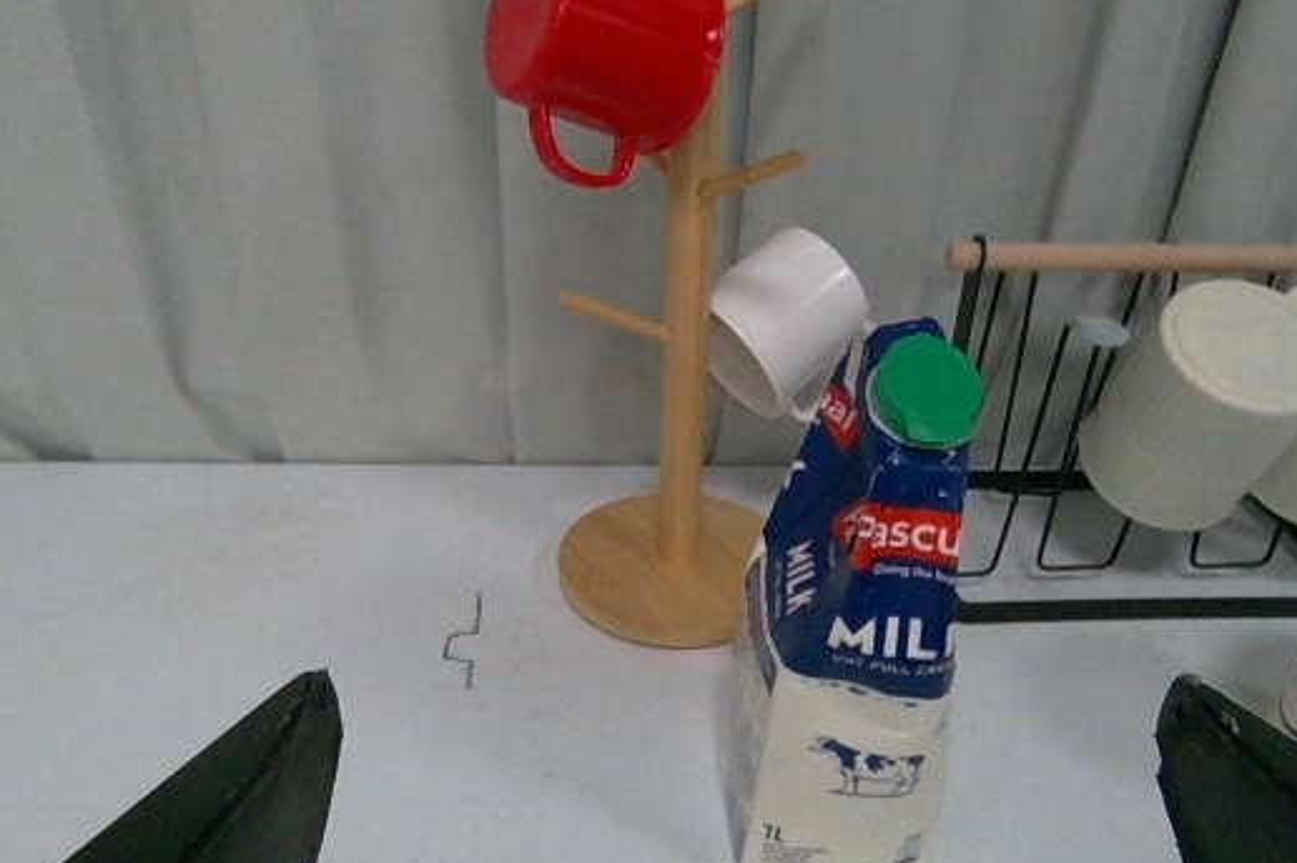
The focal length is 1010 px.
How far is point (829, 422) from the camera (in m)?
0.360
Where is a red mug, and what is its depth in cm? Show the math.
Location: (603, 41)
Endpoints: (487, 25), (709, 97)
Span in the image = √((709 − 487)² + (97 − 25)²) = 233 px
Real span ≈ 8.8 cm
Depth = focal length × real span / span in the image = 1010 × 8.8 / 233 = 38.1 cm
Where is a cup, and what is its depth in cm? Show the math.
Location: (1217, 387)
Endpoints: (1140, 336), (1276, 455)
Span in the image = √((1276 − 1140)² + (455 − 336)²) = 181 px
Real span ≈ 7.6 cm
Depth = focal length × real span / span in the image = 1010 × 7.6 / 181 = 42.4 cm
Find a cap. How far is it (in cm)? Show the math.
Location: (926, 382)
Endpoints: (876, 371), (977, 408)
Span in the image = √((977 − 876)² + (408 − 371)²) = 108 px
Real span ≈ 3.0 cm
Depth = focal length × real span / span in the image = 1010 × 3.0 / 108 = 28.1 cm
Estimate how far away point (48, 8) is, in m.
0.447
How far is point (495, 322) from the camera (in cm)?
56.0
